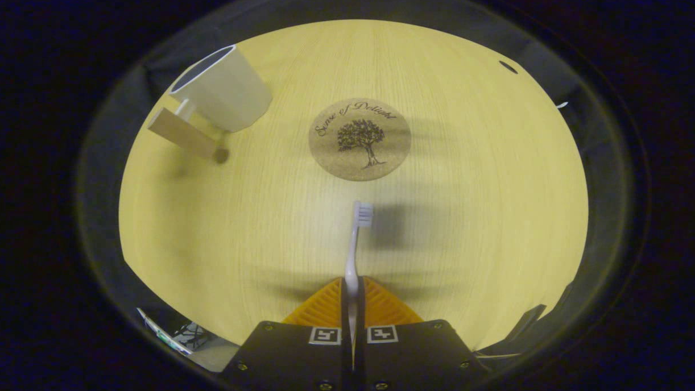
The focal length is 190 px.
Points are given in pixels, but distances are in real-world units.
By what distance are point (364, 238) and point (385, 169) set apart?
0.070 meters

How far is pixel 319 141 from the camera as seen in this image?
0.542 ft

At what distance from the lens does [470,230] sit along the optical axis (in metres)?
0.139

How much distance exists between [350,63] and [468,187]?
21.9 centimetres

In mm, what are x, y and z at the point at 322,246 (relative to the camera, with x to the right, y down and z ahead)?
(-22, 50, 151)

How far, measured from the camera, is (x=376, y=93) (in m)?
0.169

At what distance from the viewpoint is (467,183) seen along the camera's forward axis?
0.145 meters

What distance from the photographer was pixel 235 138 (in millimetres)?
181

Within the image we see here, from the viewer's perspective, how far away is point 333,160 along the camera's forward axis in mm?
161

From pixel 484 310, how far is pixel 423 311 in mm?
83

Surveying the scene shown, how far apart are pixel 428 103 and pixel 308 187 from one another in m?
0.161

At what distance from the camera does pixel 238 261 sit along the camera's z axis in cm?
15.7

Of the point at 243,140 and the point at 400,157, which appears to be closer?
the point at 400,157

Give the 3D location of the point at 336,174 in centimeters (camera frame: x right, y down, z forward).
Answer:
(-0.9, -2.1, 15.9)

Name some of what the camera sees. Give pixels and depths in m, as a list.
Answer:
- white wooden-handled cup (224,96): 0.116 m
- round cork coaster (360,138): 0.161 m
- white toothbrush (355,242): 0.147 m

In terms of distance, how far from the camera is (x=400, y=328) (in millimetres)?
60

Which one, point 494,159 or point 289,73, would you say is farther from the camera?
point 289,73

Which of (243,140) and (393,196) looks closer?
(393,196)
